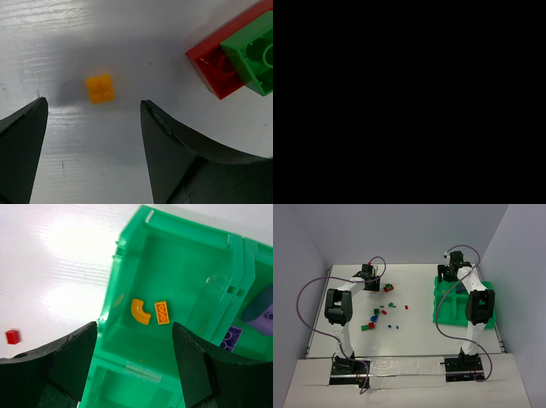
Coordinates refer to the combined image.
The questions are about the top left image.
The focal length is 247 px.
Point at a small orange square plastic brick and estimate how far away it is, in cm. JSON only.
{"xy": [101, 88], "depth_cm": 16.4}
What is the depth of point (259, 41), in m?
0.128
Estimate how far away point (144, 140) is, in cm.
13.9
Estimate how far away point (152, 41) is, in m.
0.162
